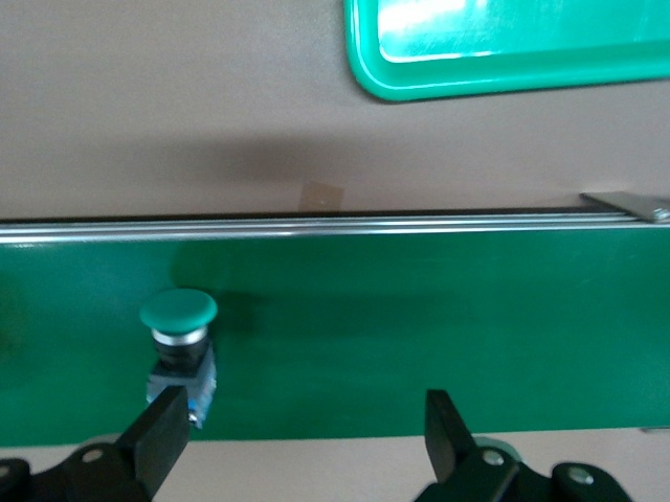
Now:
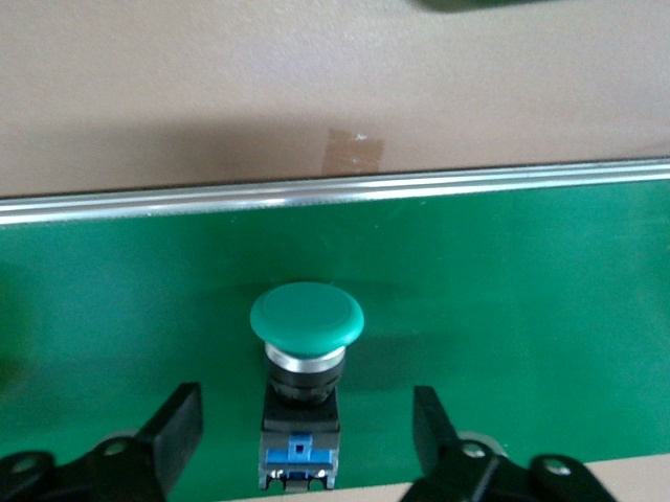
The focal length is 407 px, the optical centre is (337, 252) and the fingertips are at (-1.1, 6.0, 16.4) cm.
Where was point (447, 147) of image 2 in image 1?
[391, 195]
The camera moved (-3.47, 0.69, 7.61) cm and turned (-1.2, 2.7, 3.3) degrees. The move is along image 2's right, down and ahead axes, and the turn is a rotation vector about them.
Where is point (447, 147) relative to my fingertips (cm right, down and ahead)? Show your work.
Same point in image 1: (391, 195)
Lens distortion: small
With the camera's turn undone = (391, 195) rotated by (1.2, -2.7, -3.3) degrees = (368, 184)
Disparity in x = 368 - 447 = -79 px
Pixels from centre = 368 - 337 = 31 px
Depth = (focal length * move right - pixels from centre * move ahead) / disparity = (407 * (-3.47) - 31 * 7.61) / (-79) = (-1412.29 - 235.91) / (-79) = -1648.2 / (-79) = 20.9 cm
Right of the camera = (x - centre x) * depth / focal length = (447 - 337) * 20.9 / 407 = 5.6 cm
Down from the camera = (y - centre y) * depth / focal length = (147 - 252) * 20.9 / 407 = -5.4 cm
From the fingertips = (right, down, depth) - fingertips = (5.6, -5.4, 20.9) - (-1.1, 6.0, 16.4) = (6.7, -11.4, 4.5) cm
Between the fingers? no
